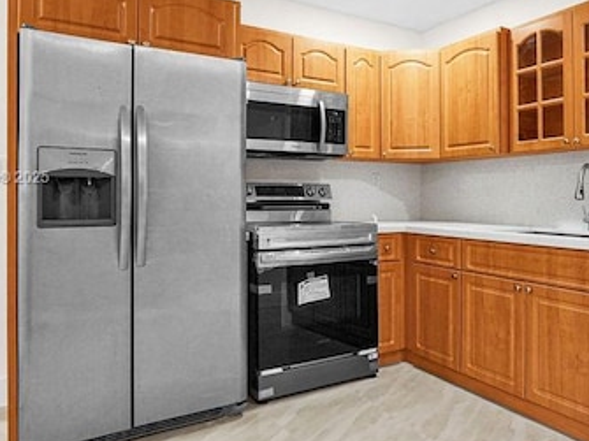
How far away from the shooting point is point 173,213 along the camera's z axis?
2625mm

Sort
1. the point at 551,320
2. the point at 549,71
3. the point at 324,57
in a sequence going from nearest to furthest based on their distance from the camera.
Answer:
the point at 551,320 → the point at 549,71 → the point at 324,57

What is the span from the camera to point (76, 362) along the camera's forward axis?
2514 mm

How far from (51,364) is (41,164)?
826 mm

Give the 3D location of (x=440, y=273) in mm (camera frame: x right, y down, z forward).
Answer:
(873, 311, 3148)

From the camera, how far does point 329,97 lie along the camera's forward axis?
3428 millimetres

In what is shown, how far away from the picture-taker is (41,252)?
2.44 metres

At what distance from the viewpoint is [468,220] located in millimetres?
3831

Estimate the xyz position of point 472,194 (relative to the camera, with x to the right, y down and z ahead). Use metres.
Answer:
(1.30, -0.19, 3.79)

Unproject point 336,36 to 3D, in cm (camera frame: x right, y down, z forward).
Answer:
(32, -136, 390)

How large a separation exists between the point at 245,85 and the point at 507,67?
1601mm

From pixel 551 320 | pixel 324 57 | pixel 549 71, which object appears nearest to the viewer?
pixel 551 320

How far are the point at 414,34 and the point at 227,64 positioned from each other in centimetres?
213

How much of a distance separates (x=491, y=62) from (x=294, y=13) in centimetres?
143

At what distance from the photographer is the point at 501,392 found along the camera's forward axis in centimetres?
275

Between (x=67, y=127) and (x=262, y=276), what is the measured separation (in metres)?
1.16

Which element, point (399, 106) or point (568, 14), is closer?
point (568, 14)

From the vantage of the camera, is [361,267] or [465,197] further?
[465,197]

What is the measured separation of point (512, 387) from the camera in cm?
266

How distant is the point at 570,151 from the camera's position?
118 inches

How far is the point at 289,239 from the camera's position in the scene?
2.99 m

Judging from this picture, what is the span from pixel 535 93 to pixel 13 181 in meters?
2.63
